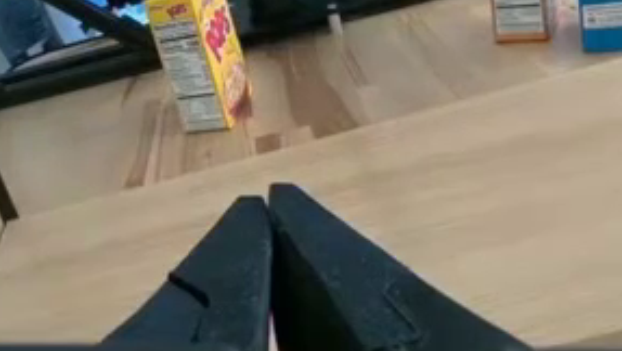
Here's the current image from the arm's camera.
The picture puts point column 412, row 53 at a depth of 0.646 metres.
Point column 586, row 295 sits 0.290 metres from the camera.
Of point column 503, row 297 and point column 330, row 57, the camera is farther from point column 330, row 57.
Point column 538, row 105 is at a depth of 0.425 metres.
